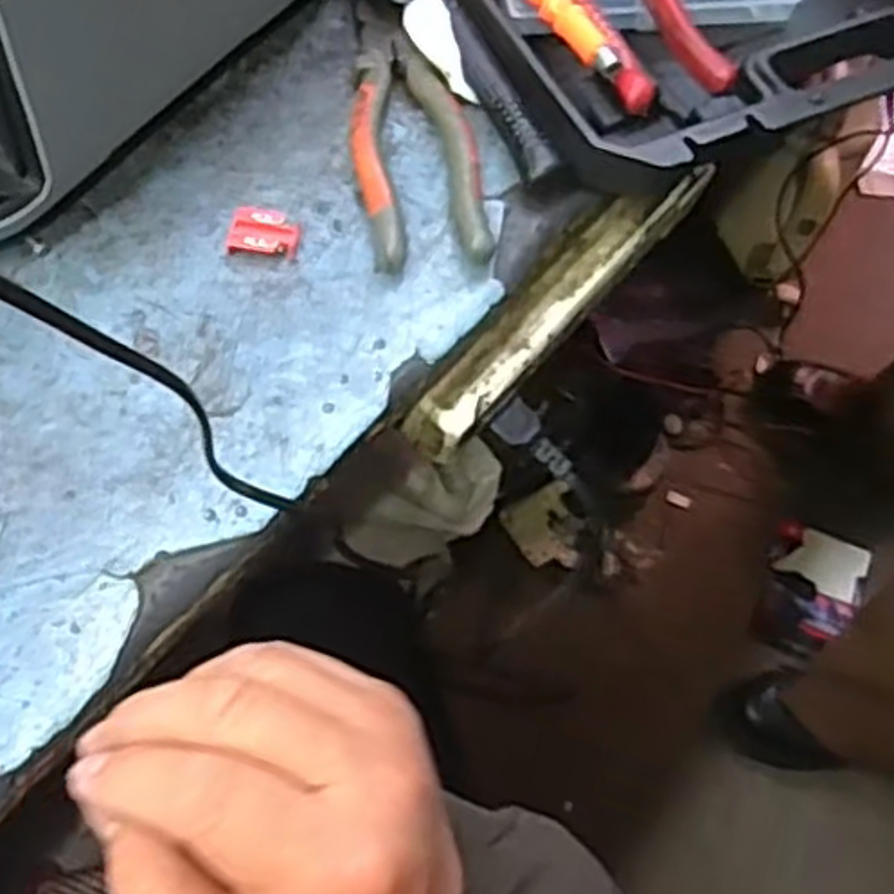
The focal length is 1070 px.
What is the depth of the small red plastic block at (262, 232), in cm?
48.7
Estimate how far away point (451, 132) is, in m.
0.509
